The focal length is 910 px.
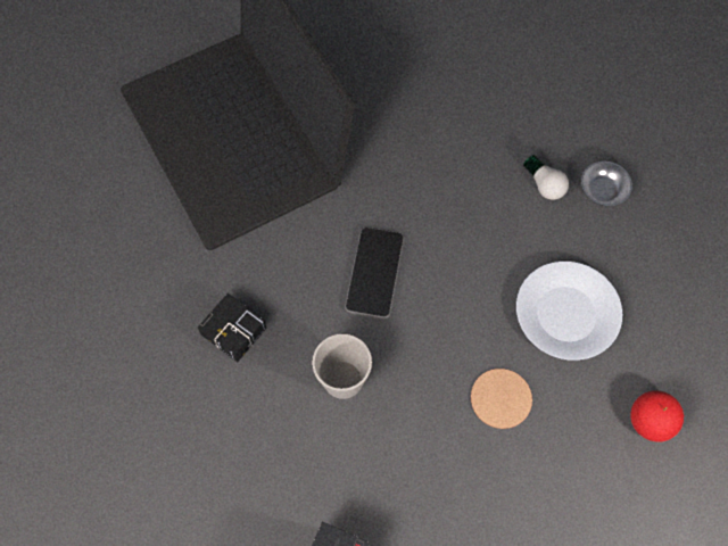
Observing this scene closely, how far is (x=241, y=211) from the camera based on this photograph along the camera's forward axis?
1404 mm

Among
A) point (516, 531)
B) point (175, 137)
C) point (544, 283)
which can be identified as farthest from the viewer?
point (175, 137)

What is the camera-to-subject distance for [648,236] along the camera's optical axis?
140.1 centimetres

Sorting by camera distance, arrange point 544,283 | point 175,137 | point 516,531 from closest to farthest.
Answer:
point 516,531 → point 544,283 → point 175,137

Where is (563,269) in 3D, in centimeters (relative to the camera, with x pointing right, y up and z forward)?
(29.8, 0.6, 136.0)

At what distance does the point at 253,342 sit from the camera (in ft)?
4.35

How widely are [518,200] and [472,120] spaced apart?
16.2 centimetres

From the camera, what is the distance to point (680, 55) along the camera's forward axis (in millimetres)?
1535

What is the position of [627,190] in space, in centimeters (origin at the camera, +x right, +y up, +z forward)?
(40.9, 12.8, 141.2)

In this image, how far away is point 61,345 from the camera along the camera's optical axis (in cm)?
133.0

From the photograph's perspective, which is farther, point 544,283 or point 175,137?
point 175,137

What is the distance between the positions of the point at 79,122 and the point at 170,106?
5.94 inches

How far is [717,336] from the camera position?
133.6 centimetres

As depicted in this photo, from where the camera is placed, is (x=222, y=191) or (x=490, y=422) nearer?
(x=490, y=422)

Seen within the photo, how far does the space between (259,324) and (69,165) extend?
428 millimetres

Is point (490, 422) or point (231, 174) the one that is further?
point (231, 174)

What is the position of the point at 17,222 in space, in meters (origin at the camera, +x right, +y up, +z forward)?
(-0.537, 0.078, 1.409)

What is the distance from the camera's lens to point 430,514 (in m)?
1.23

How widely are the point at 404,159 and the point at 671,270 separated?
1.460 ft

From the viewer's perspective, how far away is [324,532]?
1.15m

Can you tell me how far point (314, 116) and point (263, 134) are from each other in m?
0.12

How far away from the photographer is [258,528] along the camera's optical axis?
4.025ft

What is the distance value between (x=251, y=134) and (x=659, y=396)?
0.73 meters
